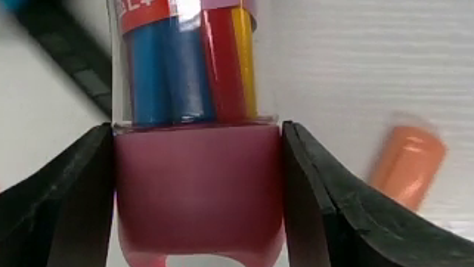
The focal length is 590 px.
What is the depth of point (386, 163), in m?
0.249
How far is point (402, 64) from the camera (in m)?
0.255
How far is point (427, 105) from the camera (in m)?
0.255
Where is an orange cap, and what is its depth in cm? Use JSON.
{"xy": [409, 163], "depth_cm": 24.3}
